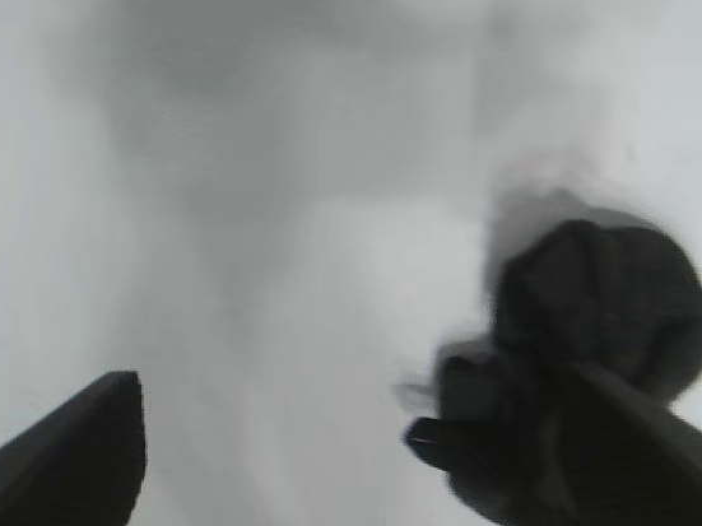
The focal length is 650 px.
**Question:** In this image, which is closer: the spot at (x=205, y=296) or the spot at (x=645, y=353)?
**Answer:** The spot at (x=645, y=353)

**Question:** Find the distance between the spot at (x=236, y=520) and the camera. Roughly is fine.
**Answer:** Approx. 11 inches

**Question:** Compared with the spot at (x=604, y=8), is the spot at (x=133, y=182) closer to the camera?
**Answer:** Nope

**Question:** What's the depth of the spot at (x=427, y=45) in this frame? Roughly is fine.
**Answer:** Approx. 8 inches

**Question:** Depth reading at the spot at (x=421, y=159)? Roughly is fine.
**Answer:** Approx. 8 inches

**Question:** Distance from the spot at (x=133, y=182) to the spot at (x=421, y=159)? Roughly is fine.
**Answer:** Approx. 4 inches

